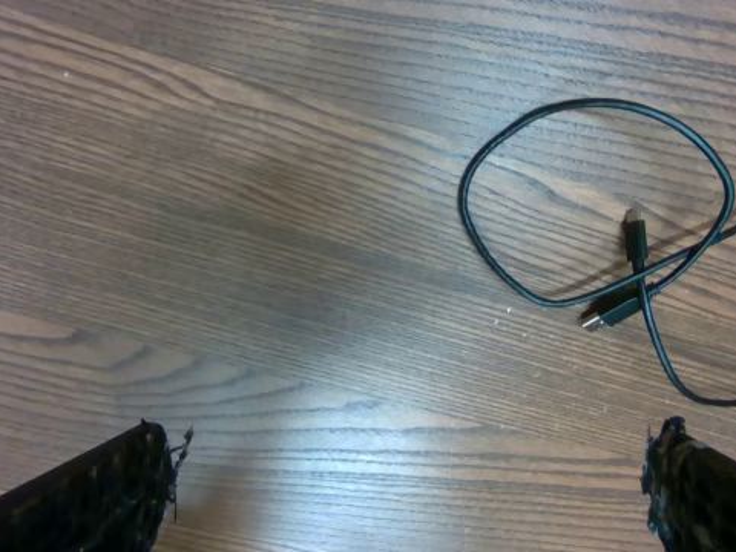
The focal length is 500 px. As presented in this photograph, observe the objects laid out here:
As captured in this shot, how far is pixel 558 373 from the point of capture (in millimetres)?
308

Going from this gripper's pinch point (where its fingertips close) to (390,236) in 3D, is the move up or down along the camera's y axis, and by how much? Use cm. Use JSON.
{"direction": "up", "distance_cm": 5.7}

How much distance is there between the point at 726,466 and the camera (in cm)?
7.2

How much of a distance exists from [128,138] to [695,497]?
0.294 meters

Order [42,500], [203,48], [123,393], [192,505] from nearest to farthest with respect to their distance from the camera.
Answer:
[42,500]
[203,48]
[123,393]
[192,505]

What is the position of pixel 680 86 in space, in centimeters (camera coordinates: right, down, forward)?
(17.5, -10.7, 26.2)

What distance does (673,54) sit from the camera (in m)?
0.258

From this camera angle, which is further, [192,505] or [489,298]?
[192,505]

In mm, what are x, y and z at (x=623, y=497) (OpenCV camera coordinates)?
(179, 156, 330)

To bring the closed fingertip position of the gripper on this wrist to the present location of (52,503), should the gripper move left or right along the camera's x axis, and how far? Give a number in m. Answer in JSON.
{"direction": "left", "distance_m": 0.050}

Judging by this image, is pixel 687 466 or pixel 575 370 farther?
pixel 575 370

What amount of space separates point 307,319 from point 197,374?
0.077m

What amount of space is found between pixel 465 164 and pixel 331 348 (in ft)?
0.443

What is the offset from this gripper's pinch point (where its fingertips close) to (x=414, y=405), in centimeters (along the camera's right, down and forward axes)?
(2.1, 4.9, 22.2)

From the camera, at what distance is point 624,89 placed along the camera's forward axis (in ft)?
0.864

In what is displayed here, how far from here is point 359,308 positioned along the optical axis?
0.987ft

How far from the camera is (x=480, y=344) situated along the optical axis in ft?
0.999

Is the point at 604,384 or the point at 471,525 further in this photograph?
the point at 471,525

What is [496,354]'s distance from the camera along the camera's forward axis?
306 mm

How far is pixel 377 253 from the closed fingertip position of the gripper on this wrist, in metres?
0.203

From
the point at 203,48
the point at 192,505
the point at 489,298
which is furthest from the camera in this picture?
the point at 192,505

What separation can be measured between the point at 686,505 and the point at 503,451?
258 millimetres

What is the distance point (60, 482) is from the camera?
7.3 cm

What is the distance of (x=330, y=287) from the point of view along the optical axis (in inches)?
11.73

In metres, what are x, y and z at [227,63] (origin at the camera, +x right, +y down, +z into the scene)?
(-0.073, -0.111, 0.269)

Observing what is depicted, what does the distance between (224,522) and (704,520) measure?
330 millimetres

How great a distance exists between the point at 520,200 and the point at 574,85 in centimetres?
6.9
